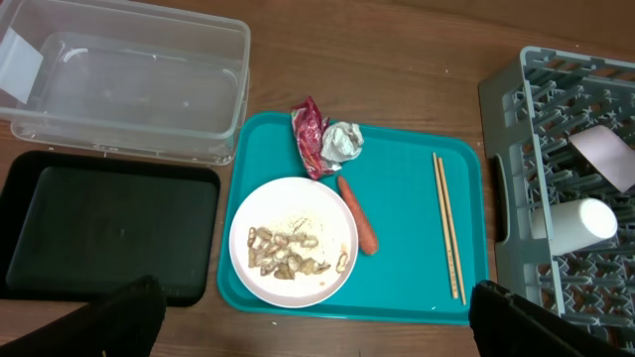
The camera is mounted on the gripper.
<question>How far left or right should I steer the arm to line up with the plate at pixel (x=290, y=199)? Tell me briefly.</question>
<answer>Probably 4.4 cm to the left.</answer>
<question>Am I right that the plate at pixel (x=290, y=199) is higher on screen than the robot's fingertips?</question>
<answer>Yes.</answer>
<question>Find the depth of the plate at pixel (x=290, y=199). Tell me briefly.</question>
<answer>About 49.1 cm.</answer>
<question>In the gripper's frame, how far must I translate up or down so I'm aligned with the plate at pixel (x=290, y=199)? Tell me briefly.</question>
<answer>Move 17.2 cm down.</answer>
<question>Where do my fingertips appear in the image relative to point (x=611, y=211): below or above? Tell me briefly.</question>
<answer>In the image, the fingertips are below point (x=611, y=211).</answer>
